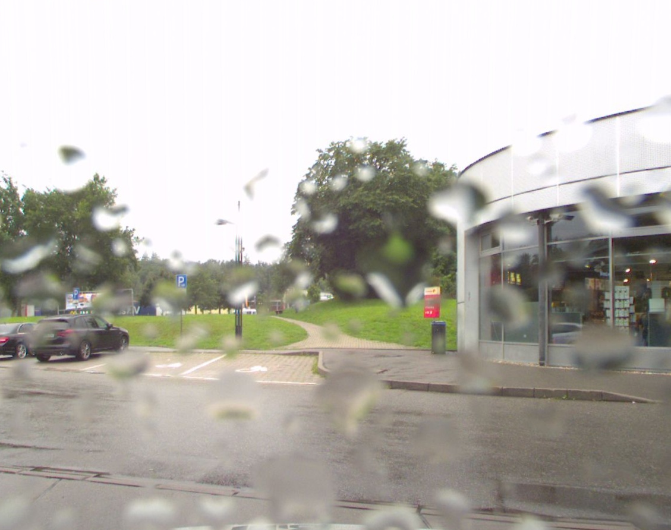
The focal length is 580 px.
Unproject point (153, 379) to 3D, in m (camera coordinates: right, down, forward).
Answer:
(-4.42, 2.72, 13.28)

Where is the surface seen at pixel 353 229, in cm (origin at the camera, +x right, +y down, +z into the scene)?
(115, -267, 4601)

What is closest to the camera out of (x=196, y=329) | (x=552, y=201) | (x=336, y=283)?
(x=552, y=201)

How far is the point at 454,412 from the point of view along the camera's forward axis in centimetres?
863

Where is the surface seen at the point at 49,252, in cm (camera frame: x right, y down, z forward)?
(-2579, -119, 4936)

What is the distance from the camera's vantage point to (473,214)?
16.8 metres

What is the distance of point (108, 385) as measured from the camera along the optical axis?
480 inches

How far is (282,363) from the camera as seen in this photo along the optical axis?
16.8m

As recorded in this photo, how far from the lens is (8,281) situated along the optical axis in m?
49.8

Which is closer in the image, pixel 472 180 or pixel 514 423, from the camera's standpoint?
pixel 514 423

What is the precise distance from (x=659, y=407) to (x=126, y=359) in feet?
53.1

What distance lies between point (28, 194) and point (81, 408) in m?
44.5

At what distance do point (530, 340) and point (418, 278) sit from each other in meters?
25.9

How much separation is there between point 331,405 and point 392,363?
5.59 m

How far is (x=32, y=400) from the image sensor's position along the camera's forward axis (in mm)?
9806

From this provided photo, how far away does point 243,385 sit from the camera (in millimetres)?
11961

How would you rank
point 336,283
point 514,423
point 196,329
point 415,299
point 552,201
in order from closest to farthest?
point 514,423, point 552,201, point 196,329, point 415,299, point 336,283

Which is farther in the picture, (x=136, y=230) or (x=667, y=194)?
(x=136, y=230)

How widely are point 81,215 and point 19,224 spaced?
8.23m

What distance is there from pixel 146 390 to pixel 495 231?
10.3 m

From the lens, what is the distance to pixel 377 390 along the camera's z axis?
10.8 m

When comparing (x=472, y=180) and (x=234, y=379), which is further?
(x=472, y=180)

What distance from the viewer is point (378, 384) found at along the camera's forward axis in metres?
11.5
